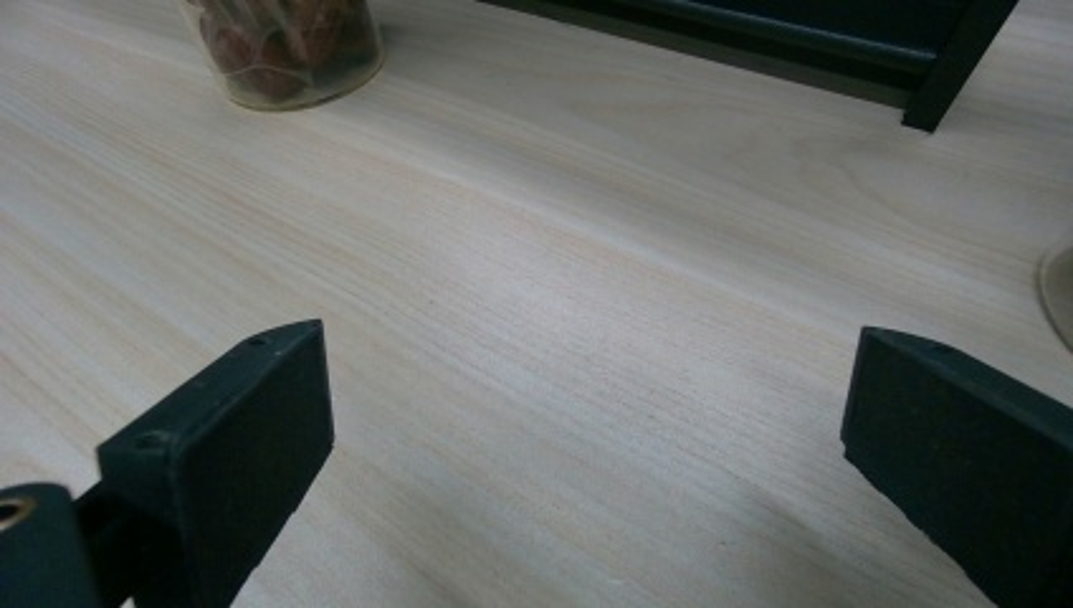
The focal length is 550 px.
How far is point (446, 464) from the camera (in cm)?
11.6
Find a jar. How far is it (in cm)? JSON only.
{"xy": [292, 49], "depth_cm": 18.5}
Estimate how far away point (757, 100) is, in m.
0.189
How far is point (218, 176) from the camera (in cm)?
18.0
